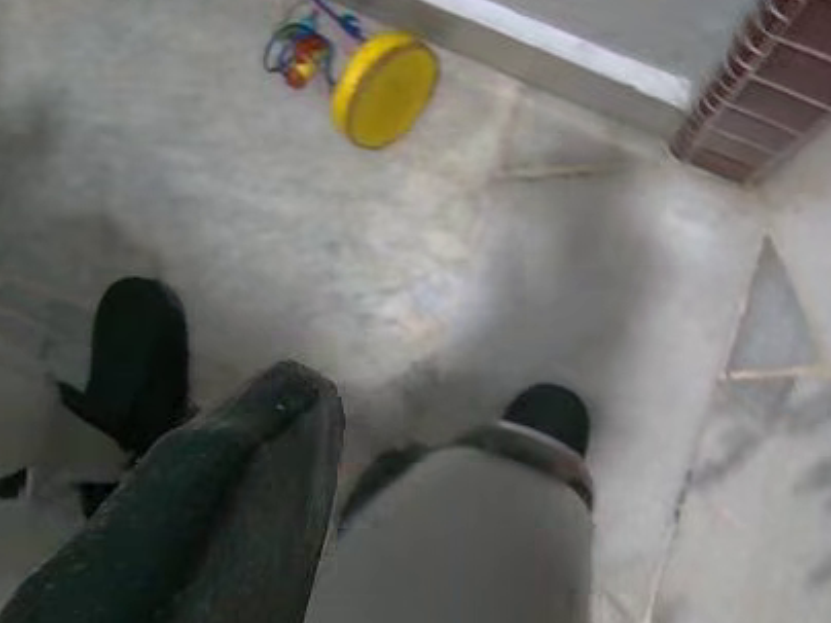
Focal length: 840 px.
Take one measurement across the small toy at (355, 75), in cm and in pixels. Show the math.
Real span ≈ 12.9 cm
Endpoints: (272, 36), (423, 107)
Apparent span = √((423 - 272)² + (107 - 36)²) = 167 px
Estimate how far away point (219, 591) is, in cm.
6.6
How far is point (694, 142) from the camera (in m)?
0.56
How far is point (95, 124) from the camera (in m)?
0.64
